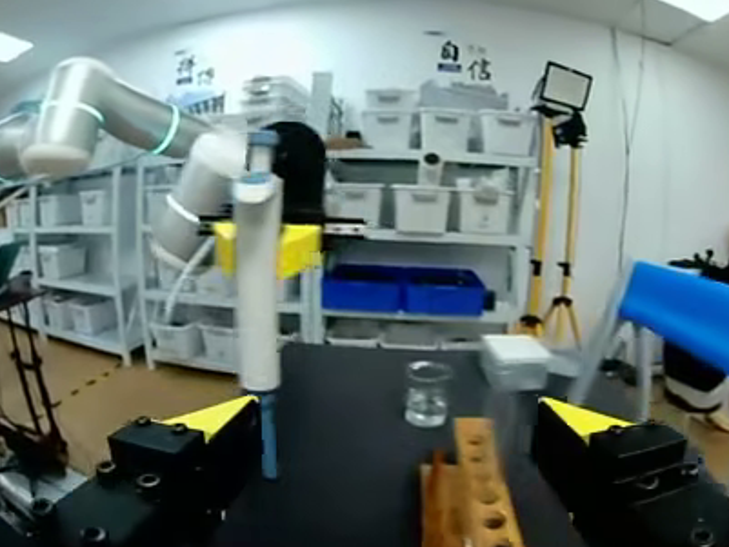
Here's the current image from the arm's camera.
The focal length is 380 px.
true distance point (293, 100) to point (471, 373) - 1.9 m
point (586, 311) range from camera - 2.4 m
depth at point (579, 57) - 2.1 m
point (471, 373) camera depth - 0.7 m
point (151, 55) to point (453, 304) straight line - 3.1 m
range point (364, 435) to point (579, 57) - 2.8 m
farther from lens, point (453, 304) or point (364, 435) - point (453, 304)
